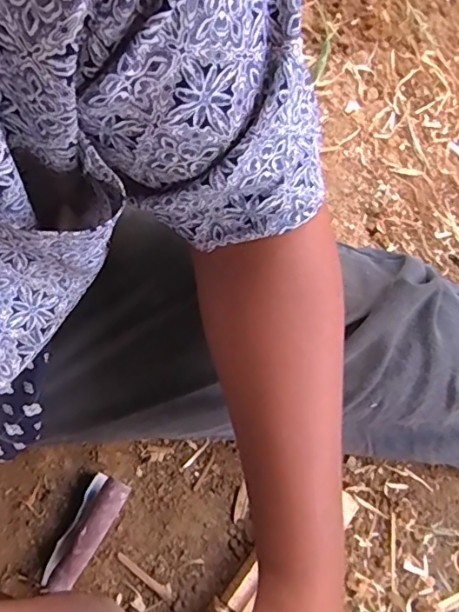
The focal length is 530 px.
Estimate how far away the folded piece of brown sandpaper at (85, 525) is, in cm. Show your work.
Edge pixels: (114, 478), (51, 593)
Physical size ≈ 11.7 cm
Apparent size = √((114 − 51)² + (593 − 478)²) = 131 px
Distance = focal length × physical size ÷ apparent size = 530 × 11.7 ÷ 131 = 47.3 cm
